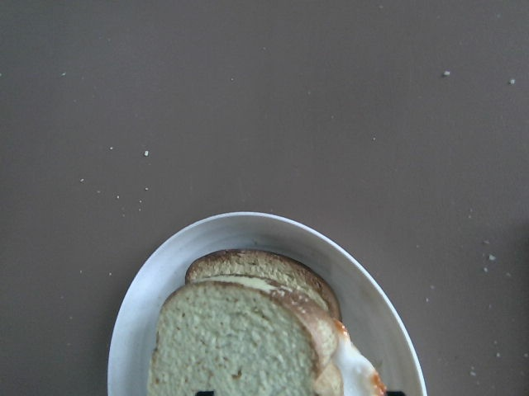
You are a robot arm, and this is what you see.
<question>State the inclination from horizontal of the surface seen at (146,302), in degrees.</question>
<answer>29</answer>
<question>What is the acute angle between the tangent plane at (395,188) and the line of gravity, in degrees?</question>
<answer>90</answer>
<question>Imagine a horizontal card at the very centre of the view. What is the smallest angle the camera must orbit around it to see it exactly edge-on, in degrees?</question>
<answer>63</answer>
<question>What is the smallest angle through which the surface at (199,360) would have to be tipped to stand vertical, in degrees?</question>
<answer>88</answer>
